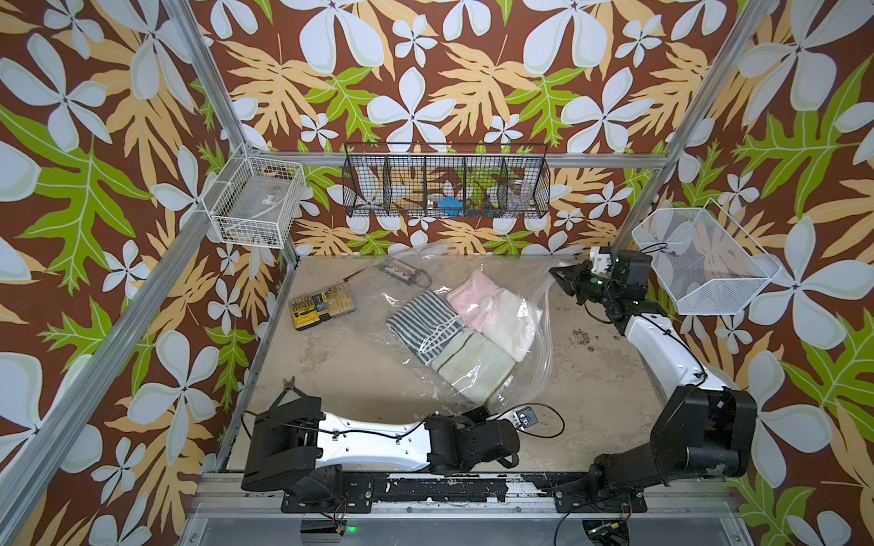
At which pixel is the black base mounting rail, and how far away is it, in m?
(358, 493), 0.758 m
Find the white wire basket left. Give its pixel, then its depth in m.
(250, 197), 0.890 m
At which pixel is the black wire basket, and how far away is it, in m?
(387, 180), 0.985 m
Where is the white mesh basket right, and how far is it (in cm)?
(707, 265), 82.8 cm
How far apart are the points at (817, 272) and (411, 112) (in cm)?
89.2
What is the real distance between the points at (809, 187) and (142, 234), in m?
1.216
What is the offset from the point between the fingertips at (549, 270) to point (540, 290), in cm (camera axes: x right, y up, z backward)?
-3.2, -5.1, 2.4
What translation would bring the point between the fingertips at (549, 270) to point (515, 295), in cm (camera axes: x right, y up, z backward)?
-7.0, -6.7, -7.6
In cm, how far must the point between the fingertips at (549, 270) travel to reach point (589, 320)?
17.2
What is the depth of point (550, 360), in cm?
83.8
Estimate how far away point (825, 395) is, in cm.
56.5
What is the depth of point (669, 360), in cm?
50.7
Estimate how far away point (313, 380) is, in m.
0.935
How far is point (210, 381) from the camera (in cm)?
81.8
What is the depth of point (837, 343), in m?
0.550
